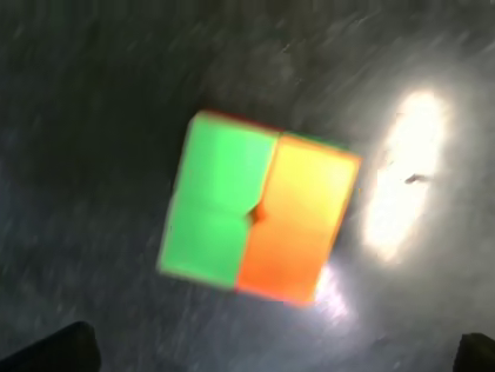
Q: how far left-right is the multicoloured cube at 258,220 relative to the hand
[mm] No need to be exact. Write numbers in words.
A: left: nine millimetres
